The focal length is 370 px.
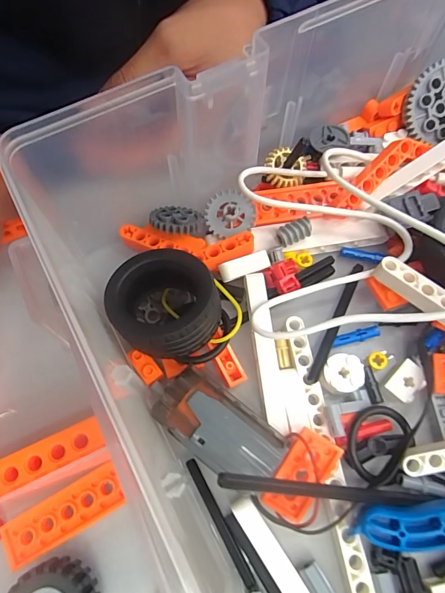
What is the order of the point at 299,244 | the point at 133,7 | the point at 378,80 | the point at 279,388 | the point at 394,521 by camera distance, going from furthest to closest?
the point at 133,7
the point at 378,80
the point at 299,244
the point at 279,388
the point at 394,521

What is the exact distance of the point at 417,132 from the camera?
0.627ft

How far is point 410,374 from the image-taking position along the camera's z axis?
0.152 meters

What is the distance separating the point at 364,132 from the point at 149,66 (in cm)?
11.8

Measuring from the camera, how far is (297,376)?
153mm

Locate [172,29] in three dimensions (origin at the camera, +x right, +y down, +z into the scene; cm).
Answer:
(-2.7, -13.9, 20.1)

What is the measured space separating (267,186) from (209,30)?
94 millimetres

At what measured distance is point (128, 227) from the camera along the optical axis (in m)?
0.180

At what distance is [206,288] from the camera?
138mm

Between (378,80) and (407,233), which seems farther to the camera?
(378,80)

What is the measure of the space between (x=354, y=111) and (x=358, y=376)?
14.1 cm

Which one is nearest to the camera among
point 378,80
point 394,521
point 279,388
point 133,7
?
point 394,521

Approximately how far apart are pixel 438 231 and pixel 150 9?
207mm

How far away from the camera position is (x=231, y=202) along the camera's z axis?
17.8cm

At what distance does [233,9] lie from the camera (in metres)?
0.213

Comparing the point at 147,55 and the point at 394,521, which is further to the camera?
the point at 147,55

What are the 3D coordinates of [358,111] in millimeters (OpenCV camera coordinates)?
(70, -96, 205)

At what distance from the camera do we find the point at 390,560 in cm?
12.9

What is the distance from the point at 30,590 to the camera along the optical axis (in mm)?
116

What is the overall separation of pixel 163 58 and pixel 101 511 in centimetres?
21.9

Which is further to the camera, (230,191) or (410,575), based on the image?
(230,191)

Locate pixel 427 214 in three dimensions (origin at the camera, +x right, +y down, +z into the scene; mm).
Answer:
(86, -34, 164)

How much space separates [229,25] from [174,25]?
31mm
